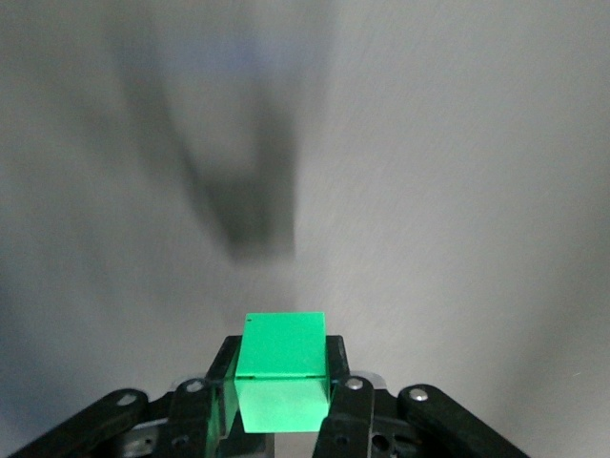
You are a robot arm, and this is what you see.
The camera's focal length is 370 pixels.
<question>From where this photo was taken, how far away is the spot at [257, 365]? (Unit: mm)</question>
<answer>135</answer>
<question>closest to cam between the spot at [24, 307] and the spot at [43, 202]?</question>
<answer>spot at [43, 202]</answer>
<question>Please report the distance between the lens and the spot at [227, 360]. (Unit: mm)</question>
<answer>139</answer>
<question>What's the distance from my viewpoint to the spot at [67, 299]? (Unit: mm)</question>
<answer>210</answer>
